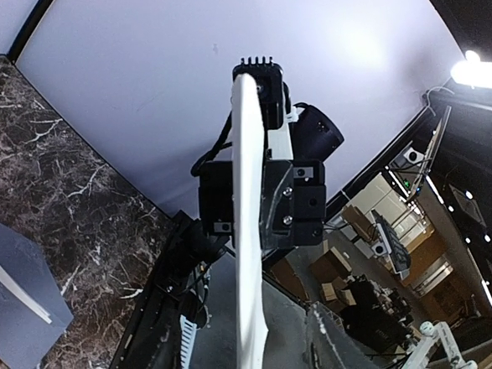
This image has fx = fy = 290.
Q1. Of the two upright gridlines in a rule-of-thirds overlay, which one, right or left, is more distant from the white strip at (x=0, y=272)?
A1. right

Q2. Would nudging the envelope at (x=24, y=314) a little to the left in the camera's view make the gap between the envelope at (x=24, y=314) and the gripper larger or smaller?
A2. larger

